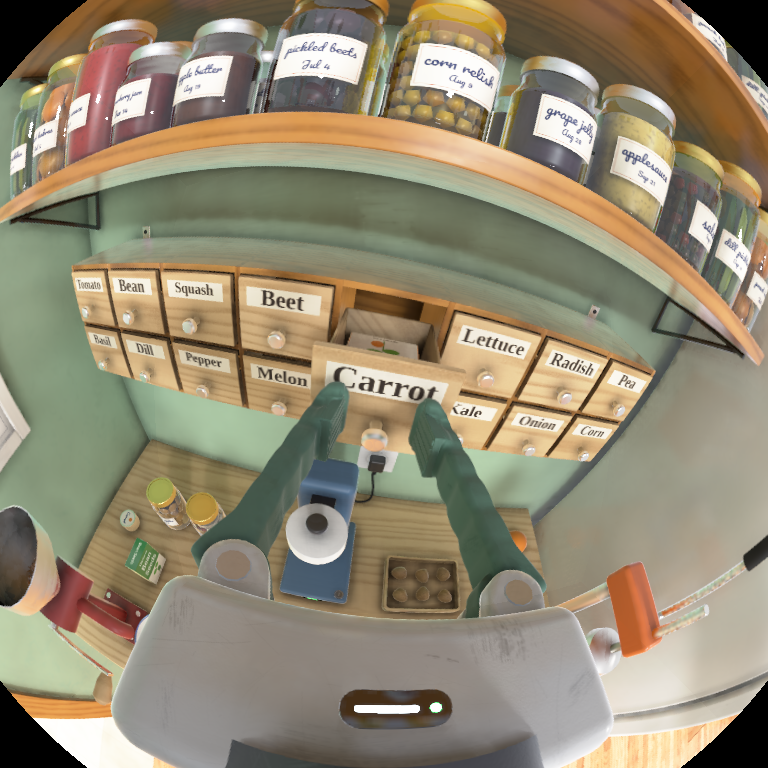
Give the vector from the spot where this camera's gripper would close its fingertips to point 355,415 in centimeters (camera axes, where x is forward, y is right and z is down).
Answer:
(2.9, -1.8, 0.3)

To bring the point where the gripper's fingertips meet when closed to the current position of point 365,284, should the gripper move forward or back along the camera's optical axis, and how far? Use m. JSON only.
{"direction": "forward", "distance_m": 0.082}

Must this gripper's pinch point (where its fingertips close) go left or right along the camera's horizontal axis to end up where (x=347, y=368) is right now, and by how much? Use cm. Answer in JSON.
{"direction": "left", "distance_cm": 2.0}

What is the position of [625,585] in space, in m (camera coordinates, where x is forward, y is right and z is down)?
(0.229, 0.325, 0.271)

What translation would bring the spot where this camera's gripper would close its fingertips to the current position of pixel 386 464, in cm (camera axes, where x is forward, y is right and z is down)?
(46.8, 0.8, 16.3)

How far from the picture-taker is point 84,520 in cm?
38.4

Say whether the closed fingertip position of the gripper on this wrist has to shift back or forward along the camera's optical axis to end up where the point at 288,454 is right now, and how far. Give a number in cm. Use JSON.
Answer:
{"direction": "back", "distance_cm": 6.9}

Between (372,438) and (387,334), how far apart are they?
6.21 inches

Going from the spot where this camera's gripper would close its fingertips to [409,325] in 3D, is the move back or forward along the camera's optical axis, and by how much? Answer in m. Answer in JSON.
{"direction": "forward", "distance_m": 0.134}

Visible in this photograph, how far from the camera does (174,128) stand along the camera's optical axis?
10.0 cm

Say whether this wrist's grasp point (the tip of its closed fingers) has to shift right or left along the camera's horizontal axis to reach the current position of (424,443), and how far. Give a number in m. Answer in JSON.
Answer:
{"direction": "right", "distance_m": 0.024}

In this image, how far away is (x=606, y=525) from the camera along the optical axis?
1.550 feet

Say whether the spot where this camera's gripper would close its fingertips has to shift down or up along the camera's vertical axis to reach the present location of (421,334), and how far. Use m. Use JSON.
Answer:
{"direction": "up", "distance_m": 0.073}

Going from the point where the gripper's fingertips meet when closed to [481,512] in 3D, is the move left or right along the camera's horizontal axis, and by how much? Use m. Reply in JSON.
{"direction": "right", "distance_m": 0.038}

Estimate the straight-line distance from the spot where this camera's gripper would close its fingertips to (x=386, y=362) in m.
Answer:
0.03

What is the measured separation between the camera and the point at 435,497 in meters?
0.72

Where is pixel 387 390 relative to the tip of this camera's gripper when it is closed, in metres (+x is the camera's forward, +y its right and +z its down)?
(0.013, 0.005, -0.015)

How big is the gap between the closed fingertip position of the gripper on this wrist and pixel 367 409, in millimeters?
26

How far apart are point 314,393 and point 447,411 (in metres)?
0.09

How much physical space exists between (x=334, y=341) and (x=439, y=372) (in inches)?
4.09
